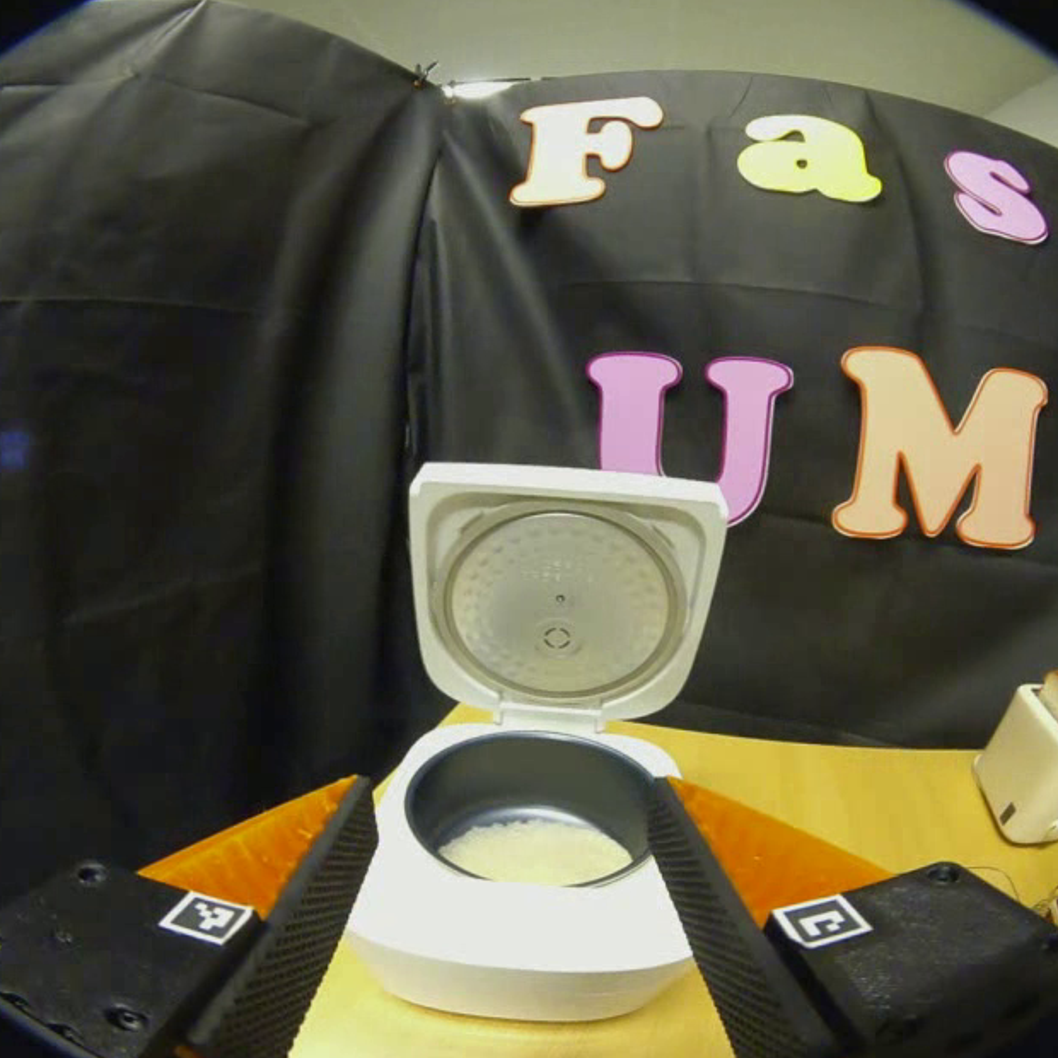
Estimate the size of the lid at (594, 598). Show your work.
Physical span ≈ 22.0 cm
Endpoints: (415, 588), (708, 605)
Span in the image = √((708 - 415)² + (605 - 588)²) = 293 px
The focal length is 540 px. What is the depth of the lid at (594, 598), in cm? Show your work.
Distance = focal length · physical span / span in the image = 540 · 22.0 / 293 = 40.5 cm
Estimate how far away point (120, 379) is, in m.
0.427
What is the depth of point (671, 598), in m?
0.388
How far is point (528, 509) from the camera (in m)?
0.370
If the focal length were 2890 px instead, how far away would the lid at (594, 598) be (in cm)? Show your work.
Distance = focal length · physical span / span in the image = 2890 · 22.0 / 293 = 217.0 cm
